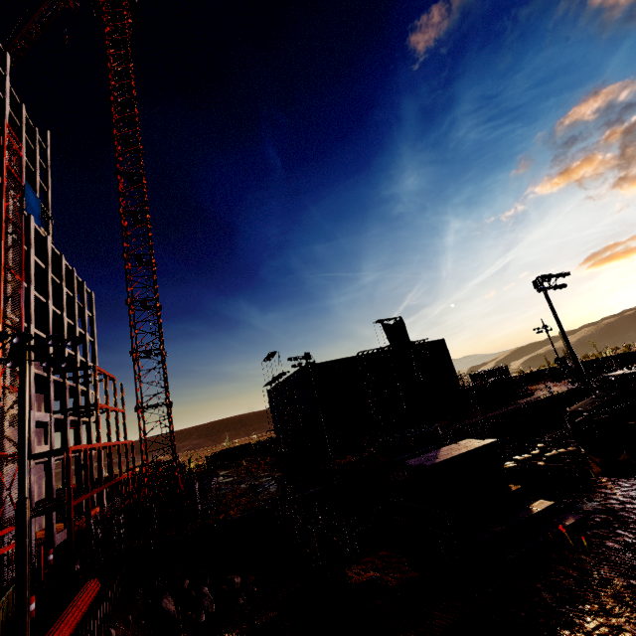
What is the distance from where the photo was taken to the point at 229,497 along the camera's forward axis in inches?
1186

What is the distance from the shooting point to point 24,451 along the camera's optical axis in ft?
36.1

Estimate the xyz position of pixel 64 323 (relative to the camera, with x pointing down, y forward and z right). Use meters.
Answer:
(0.64, 37.44, -29.89)

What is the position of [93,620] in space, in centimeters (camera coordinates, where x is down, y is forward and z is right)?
(1406, 1477, -1041)

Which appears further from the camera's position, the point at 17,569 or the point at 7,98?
the point at 7,98

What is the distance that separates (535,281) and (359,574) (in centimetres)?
2079

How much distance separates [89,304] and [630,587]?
6111 centimetres

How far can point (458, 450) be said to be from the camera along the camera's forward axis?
47.3 feet

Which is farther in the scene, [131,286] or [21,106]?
[21,106]

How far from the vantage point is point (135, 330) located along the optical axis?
31688mm

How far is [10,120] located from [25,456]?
53945 millimetres

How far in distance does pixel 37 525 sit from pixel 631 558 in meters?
48.7

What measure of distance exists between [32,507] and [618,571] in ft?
120

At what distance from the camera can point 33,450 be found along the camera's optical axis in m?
27.0

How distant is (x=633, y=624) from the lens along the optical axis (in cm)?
733

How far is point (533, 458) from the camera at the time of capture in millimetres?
16453

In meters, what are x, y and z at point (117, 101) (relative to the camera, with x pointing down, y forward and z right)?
(-25.04, 36.84, -23.20)

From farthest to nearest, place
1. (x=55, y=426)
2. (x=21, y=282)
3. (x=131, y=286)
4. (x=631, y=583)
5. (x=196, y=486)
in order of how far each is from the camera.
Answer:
(x=55, y=426)
(x=131, y=286)
(x=196, y=486)
(x=21, y=282)
(x=631, y=583)

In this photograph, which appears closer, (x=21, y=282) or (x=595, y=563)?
(x=595, y=563)

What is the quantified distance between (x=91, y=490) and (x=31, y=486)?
551 centimetres

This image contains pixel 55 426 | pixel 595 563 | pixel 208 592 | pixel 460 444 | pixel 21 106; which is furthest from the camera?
pixel 21 106

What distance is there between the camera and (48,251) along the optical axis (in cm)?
3572

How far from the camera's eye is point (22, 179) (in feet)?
83.1
